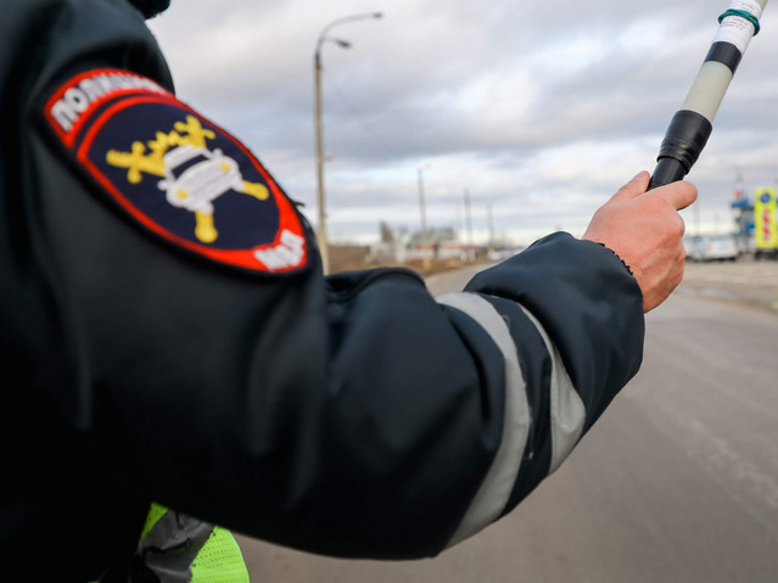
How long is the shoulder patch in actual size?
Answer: around 10.0 centimeters
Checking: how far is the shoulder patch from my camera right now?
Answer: About 38.5 centimeters from the camera.
